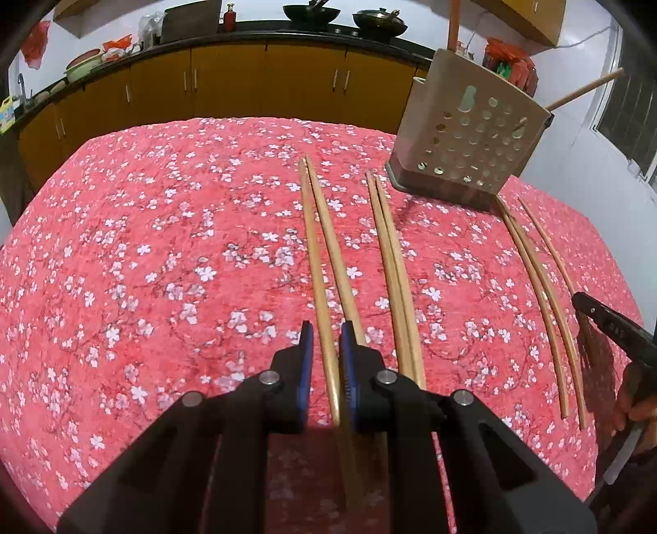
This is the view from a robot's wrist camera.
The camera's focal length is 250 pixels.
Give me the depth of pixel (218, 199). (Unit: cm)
Pixel (218, 199) lies at roughly 18.1cm from the camera.
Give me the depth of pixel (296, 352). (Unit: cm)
Pixel (296, 352) lies at roughly 8.9cm from the camera.
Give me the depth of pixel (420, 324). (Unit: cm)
Pixel (420, 324) lies at roughly 14.4cm from the camera.
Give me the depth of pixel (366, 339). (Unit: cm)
Pixel (366, 339) lies at roughly 13.2cm from the camera.
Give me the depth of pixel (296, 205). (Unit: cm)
Pixel (296, 205) lies at roughly 19.0cm from the camera.
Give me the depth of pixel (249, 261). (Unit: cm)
Pixel (249, 261) lies at roughly 15.1cm from the camera.
